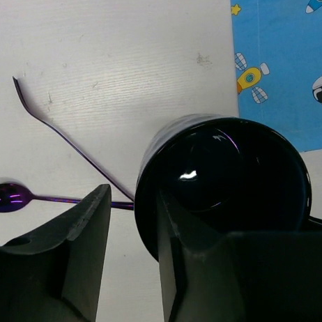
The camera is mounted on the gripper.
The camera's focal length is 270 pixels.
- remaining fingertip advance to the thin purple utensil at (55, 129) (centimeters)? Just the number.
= 16.2
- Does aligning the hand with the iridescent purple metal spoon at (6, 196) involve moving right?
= No
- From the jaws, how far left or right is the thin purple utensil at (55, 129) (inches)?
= left: 4.1
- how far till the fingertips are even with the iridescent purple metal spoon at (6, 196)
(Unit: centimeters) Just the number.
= 9.4
